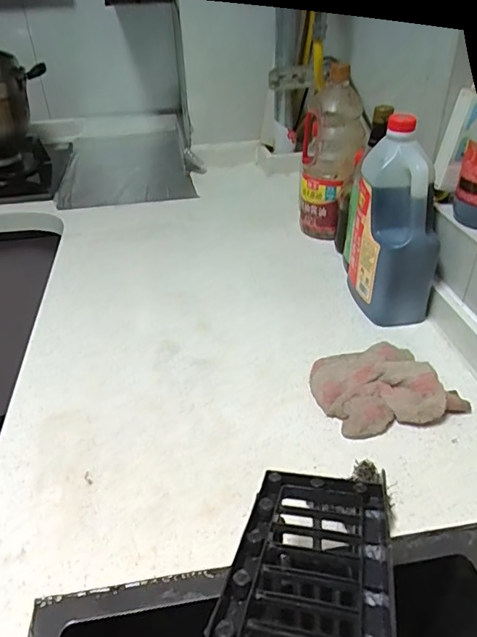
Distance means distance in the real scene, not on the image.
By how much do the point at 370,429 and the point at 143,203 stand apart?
76.1cm

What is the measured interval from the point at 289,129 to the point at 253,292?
61.7 cm

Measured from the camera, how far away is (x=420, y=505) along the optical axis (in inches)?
18.07

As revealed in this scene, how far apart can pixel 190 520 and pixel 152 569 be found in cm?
5.2

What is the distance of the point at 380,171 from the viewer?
0.622 metres

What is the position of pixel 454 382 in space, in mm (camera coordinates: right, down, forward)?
(264, 79, 591)

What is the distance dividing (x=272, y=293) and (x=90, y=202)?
586mm

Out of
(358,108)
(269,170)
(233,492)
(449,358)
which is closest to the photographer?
(233,492)

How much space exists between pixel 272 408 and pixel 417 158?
0.353 metres

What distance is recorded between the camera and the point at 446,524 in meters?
0.444

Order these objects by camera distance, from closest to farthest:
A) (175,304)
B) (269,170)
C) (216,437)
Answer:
(216,437)
(175,304)
(269,170)

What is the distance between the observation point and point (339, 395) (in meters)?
0.551

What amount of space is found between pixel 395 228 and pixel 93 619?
1.777 ft

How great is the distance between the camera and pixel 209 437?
1.717ft

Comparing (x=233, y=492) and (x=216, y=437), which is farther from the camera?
(x=216, y=437)

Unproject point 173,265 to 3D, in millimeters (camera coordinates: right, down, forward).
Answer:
(-111, -90, 824)

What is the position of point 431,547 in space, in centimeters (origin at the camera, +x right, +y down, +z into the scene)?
(17.2, 20.4, 42.9)

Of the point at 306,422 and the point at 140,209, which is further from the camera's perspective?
the point at 140,209

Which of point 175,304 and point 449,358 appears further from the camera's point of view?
point 175,304

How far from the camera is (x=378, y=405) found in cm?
54.0

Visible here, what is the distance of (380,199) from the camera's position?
63.5cm

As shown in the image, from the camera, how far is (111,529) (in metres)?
0.444

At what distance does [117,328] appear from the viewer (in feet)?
2.220
